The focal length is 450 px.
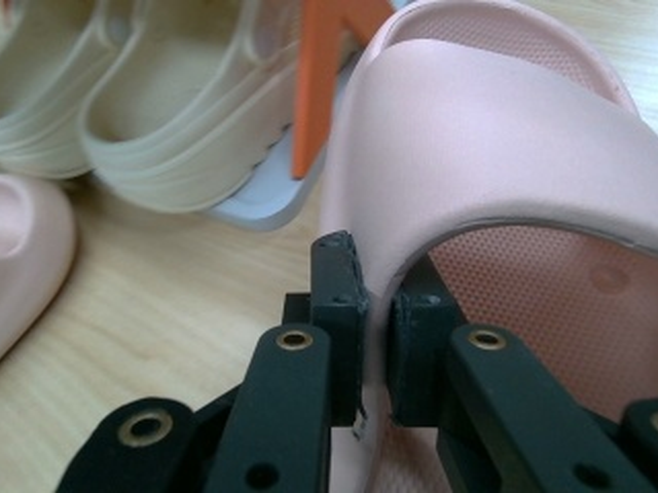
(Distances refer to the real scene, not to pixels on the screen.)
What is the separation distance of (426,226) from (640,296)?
8.4cm

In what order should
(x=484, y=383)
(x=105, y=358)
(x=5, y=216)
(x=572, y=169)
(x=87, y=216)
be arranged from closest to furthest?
(x=484, y=383), (x=572, y=169), (x=105, y=358), (x=5, y=216), (x=87, y=216)

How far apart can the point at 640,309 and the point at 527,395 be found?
0.297ft

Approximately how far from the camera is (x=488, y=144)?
9.2cm

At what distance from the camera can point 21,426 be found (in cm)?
21.8

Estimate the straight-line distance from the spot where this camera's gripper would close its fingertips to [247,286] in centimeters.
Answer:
13.0

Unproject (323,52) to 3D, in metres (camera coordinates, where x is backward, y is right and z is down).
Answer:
(-0.220, -0.003, -0.096)

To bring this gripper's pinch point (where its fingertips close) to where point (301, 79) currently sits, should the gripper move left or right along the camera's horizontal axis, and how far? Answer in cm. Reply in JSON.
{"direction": "left", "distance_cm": 2.2}

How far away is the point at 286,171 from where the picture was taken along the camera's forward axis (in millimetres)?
248

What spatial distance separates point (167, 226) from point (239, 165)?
62 millimetres

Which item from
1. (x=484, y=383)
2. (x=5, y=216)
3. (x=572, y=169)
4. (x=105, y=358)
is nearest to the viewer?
(x=484, y=383)

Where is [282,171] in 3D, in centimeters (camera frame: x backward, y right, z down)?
(-24.9, -2.6, -4.2)

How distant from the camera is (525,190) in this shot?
0.080m

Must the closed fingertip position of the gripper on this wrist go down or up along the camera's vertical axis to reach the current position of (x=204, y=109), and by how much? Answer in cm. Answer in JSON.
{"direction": "up", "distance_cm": 7.2}

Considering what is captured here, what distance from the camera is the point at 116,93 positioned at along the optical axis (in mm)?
242

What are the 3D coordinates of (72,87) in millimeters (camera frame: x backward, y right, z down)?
(-249, -144, -90)

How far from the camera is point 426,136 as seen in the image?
0.099 metres

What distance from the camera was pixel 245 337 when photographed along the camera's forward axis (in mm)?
217

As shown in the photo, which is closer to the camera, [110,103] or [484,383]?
[484,383]

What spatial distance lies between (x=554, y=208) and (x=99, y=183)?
290mm

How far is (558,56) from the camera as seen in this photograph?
16.8 cm

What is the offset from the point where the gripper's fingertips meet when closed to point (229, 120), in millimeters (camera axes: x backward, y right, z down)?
(-110, -58, -69)

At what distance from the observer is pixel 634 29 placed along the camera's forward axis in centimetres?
26.3

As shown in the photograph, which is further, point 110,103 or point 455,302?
point 110,103

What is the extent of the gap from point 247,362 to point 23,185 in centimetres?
16.1

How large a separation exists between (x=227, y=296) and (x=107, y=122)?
11.2cm
